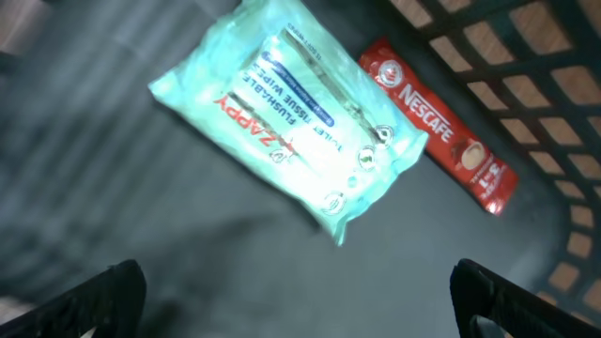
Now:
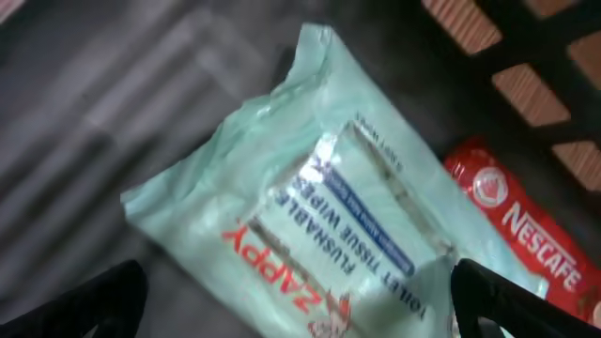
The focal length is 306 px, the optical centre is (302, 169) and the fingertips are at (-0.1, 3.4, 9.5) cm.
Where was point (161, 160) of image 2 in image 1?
[170, 62]
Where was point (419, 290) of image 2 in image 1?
[337, 135]
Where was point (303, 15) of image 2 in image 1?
out of view
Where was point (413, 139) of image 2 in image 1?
[328, 39]
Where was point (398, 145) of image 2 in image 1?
[317, 43]
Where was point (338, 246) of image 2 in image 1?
[283, 107]
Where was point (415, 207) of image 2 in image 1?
[332, 83]
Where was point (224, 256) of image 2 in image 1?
[216, 113]
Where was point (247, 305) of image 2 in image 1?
[232, 142]
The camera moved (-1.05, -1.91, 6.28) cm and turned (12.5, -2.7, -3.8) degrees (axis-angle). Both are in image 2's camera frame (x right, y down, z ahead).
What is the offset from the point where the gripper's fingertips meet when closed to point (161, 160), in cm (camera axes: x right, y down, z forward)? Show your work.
In image 1: (170, 62)
Lens distortion: small
With the camera's turn undone = (170, 62) rotated by (-12.5, 2.7, 3.8) degrees = (198, 127)
Parallax in x = 198 - 161 = 37 px
Pixels from centre = 198 - 302 = -104 px
Depth = (focal length · move right - pixels from centre · move ahead) / parallax = (306 · (-1.05) - (-104) · 6.28) / 37 = (-321.3 - (-653.12)) / 37 = 331.82 / 37 = 9.0 cm
Right of the camera = (x - centre x) · depth / focal length = (161 - 302) · 9.0 / 306 = -4.1 cm
Down from the camera = (y - centre y) · depth / focal length = (160 - 169) · 9.0 / 306 = -0.3 cm
Offset = (right, down, depth) - fingertips = (-4.1, -0.3, 9.0) - (-0.1, 3.4, 9.5) = (-4.0, -3.7, -0.5) cm
Between the fingers? no
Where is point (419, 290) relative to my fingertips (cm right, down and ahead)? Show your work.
In image 1: (337, 135)
Lens distortion: small
With the camera's turn undone = (337, 135) rotated by (-12.5, 2.7, 3.8) degrees = (352, 205)
Parallax in y = 205 - 290 = -85 px
Pixels from centre = 205 - 169 = 36 px
Depth = (focal length · move down - pixels from centre · move ahead) / parallax = (306 · (-1.91) - 36 · 6.28) / (-85) = (-584.46 - 226.08) / (-85) = -810.54 / (-85) = 9.5 cm
Right of the camera = (x - centre x) · depth / focal length = (419 - 302) · 9.5 / 306 = 3.6 cm
Down from the camera = (y - centre y) · depth / focal length = (290 - 169) · 9.5 / 306 = 3.8 cm
Offset = (right, down, depth) - fingertips = (3.6, 3.8, 9.5) - (-0.1, 3.4, 9.5) = (3.7, 0.4, 0.0) cm
Between the fingers? maybe
